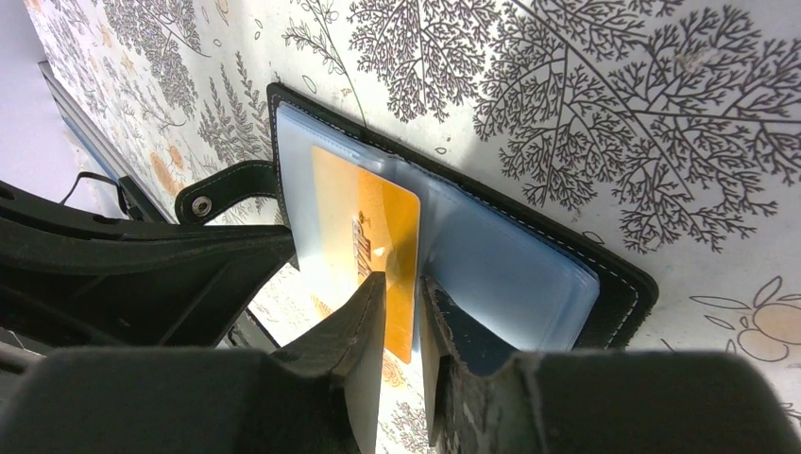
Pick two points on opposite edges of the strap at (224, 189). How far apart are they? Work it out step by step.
True size: about 1.7 cm
Opposite edges: (218, 172), (230, 206)
Size in pixels = sqrt((230 - 218)^2 + (206 - 172)^2) = 36 px
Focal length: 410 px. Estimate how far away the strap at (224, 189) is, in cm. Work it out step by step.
Depth = focal length * true size / size in pixels = 410 * 1.7 / 36 = 19.4 cm
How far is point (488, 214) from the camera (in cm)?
11.7
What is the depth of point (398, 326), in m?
0.17
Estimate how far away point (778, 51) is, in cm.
6.8
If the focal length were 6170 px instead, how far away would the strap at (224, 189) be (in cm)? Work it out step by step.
Depth = focal length * true size / size in pixels = 6170 * 1.7 / 36 = 291.4 cm
